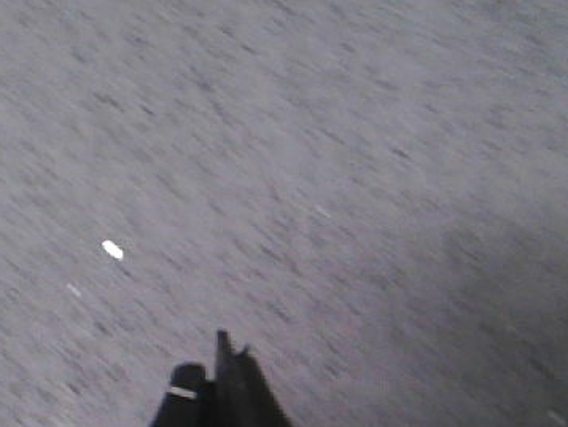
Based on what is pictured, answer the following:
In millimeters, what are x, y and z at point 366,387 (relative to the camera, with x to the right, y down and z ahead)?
(29, 62, 283)

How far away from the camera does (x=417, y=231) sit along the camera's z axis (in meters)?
0.300

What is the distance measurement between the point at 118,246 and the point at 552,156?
0.168m

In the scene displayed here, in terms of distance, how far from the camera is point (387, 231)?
301 millimetres

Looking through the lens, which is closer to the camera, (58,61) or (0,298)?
(0,298)

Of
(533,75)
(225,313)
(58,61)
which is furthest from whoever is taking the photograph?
(58,61)

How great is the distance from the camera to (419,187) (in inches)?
12.03

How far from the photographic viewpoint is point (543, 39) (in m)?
0.321

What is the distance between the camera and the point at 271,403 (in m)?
0.096

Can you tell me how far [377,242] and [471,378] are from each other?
0.058 m

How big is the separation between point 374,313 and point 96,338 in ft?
0.346

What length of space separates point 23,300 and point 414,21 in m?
0.195

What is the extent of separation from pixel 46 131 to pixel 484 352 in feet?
0.638

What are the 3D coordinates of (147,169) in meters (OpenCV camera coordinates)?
(-0.056, -0.018, 0.316)

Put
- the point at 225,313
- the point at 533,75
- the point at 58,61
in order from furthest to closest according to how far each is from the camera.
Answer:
the point at 58,61 > the point at 533,75 > the point at 225,313

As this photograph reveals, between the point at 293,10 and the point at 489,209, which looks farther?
the point at 293,10

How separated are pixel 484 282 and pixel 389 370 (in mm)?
47

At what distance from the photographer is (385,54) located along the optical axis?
1.066ft

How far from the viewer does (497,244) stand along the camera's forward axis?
296mm

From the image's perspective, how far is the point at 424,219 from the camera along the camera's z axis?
0.301 metres

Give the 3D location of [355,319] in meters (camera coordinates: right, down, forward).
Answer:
(0.026, 0.039, 0.291)

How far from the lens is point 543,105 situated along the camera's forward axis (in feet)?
1.024
